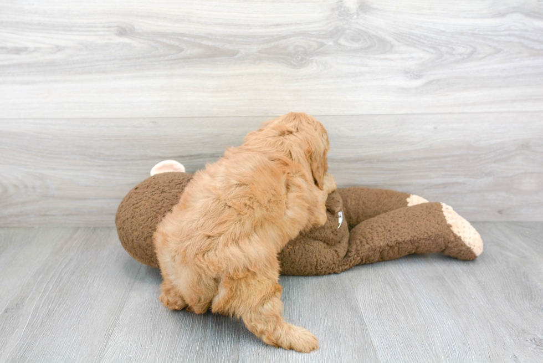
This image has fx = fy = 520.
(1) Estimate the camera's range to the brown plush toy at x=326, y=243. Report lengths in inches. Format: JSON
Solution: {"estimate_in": 30.9}
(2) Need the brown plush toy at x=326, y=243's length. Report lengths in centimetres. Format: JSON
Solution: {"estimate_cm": 56.0}
